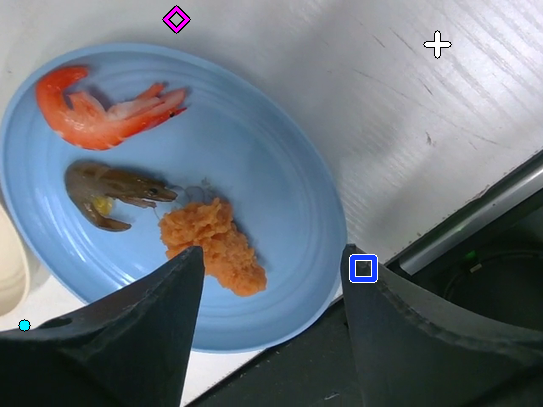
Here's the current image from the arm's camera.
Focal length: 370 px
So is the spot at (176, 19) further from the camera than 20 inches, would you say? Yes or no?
no

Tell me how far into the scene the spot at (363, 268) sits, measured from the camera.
4.4 inches

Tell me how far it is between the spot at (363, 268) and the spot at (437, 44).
4.2 inches

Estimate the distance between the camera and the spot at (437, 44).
6.1 inches

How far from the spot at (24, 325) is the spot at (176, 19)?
12.9 inches

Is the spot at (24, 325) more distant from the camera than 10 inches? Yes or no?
yes

